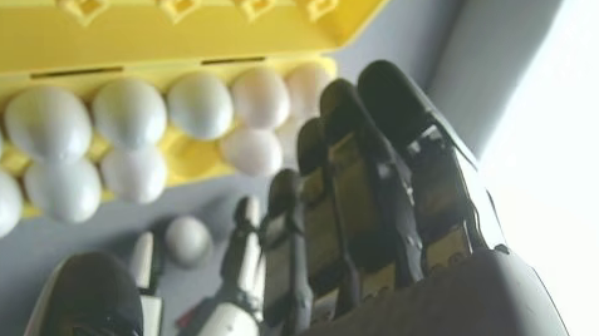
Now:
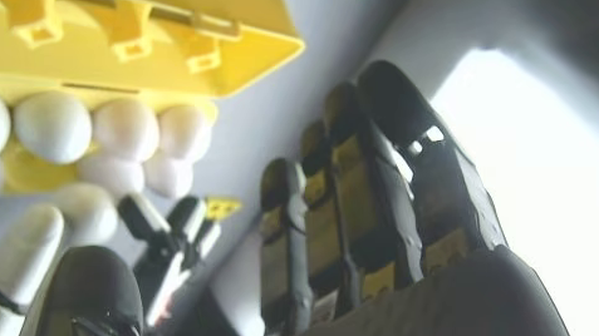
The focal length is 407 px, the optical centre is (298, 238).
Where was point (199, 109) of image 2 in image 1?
[320, 66]
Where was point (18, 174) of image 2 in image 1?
[178, 163]
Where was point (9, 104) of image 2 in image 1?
[162, 93]
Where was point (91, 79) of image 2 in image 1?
[224, 53]
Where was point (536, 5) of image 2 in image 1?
out of view
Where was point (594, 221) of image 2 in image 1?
out of view
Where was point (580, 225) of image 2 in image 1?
out of view
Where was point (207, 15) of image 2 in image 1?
out of view
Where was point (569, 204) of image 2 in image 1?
out of view
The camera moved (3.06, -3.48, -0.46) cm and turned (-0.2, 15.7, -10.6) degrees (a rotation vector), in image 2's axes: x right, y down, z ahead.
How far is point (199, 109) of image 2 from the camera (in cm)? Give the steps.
Same point in image 1: (320, 66)
Lens distortion: small
Without the rotation = (320, 66) rotated by (0.2, -15.7, 10.6) degrees = (240, 59)
Parallax in y = 59 − 109 = -50 px
Pixels from centre = 59 − 238 = -179 px
Depth = (focal length × move down − pixels from centre × move ahead) / parallax = (407 × (-3.48) − (-179) × (-0.46)) / (-50) = (-1416.36 − 82.34) / (-50) = -1498.7 / (-50) = 30.0 cm
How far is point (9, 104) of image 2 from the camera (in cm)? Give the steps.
Same point in image 1: (162, 93)
Lens distortion: small
Without the rotation = (162, 93) rotated by (0.2, -15.7, 10.6) degrees = (58, 35)
Parallax in y = 35 − 104 = -69 px
Pixels from centre = 35 − 238 = -203 px
Depth = (focal length × move down − pixels from centre × move ahead) / parallax = (407 × (-3.48) − (-203) × (-0.46)) / (-69) = (-1416.36 − 93.38) / (-69) = -1509.74 / (-69) = 21.9 cm
